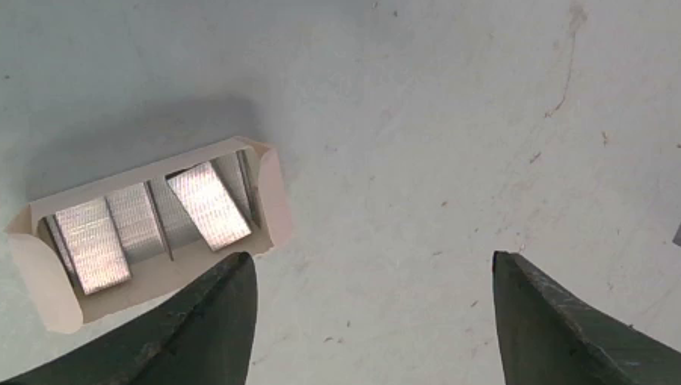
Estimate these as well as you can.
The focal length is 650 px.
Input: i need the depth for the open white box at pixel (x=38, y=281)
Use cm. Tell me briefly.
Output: Maybe 15.3 cm.
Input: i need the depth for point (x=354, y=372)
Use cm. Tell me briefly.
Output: Maybe 23.9 cm.
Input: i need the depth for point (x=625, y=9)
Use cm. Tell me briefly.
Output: Maybe 23.1 cm.
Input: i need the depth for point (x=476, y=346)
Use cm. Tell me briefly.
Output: Maybe 26.9 cm.
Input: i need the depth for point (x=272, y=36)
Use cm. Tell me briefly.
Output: Maybe 17.2 cm.
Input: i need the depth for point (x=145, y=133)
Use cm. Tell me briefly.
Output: Maybe 16.7 cm.
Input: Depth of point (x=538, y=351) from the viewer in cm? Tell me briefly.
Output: Roughly 10.5 cm from the viewpoint.
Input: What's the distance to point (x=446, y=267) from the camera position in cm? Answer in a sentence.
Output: It's roughly 24.0 cm from the lens.
